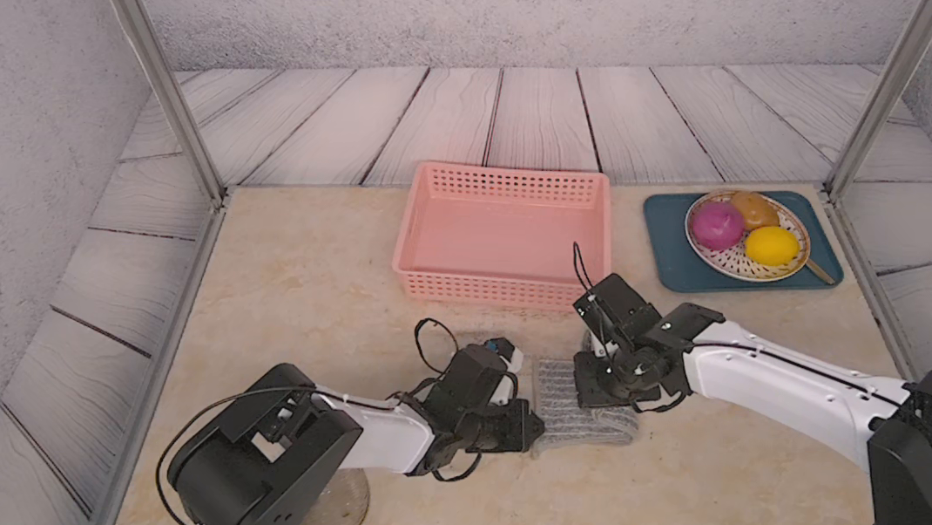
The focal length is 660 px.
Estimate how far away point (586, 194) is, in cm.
117.8
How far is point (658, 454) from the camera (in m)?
0.91
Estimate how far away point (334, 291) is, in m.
1.09
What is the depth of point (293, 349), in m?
1.02
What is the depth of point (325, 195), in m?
1.24
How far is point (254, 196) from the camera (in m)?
1.25
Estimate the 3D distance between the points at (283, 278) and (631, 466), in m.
0.63
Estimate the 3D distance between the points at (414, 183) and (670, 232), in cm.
45.2
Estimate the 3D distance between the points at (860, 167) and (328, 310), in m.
0.98
